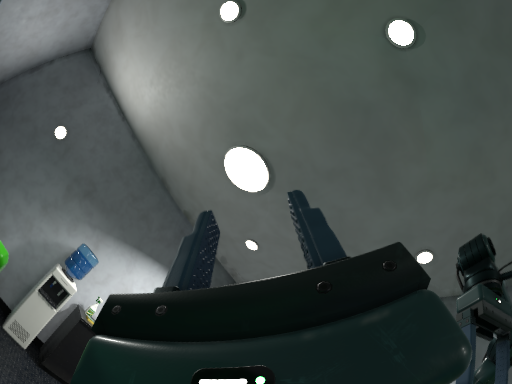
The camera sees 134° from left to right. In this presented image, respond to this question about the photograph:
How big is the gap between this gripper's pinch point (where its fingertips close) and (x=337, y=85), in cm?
131.6

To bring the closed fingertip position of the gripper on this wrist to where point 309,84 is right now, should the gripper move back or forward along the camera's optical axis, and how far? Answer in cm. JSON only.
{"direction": "forward", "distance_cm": 109.9}

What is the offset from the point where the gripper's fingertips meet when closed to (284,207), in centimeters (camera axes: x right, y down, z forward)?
(26.1, 12.5, 181.2)

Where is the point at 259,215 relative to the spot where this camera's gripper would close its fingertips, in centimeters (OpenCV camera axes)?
(3.8, 22.2, 203.9)

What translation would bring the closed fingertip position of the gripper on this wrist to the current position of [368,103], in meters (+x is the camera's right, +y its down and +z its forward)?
(0.687, -0.553, 0.982)

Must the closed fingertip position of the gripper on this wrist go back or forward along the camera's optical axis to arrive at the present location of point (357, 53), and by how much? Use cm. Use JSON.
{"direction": "forward", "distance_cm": 84.0}

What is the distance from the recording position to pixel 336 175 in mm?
1529

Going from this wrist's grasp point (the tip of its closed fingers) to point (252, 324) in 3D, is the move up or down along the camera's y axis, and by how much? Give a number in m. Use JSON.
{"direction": "down", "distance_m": 0.019}

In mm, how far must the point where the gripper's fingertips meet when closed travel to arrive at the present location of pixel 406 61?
1340

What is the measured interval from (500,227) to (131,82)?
3856 millimetres

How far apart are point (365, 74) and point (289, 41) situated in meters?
0.510

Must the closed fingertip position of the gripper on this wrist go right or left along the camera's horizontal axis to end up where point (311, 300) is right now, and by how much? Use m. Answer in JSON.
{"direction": "right", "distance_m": 0.017}

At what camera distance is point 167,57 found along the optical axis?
1.604m

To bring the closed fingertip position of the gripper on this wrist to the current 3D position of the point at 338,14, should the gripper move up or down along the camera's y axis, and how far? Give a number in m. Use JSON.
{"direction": "up", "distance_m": 1.032}

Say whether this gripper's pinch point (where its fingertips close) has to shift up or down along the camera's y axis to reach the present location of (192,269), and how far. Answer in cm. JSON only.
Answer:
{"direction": "down", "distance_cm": 2.1}

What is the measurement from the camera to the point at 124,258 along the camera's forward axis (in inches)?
86.55

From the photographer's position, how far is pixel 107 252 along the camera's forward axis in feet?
6.731

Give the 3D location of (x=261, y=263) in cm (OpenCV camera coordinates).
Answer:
(7.1, 92.0, 271.0)

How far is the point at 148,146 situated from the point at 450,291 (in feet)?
12.788

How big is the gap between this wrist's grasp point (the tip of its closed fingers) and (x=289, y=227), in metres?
1.983
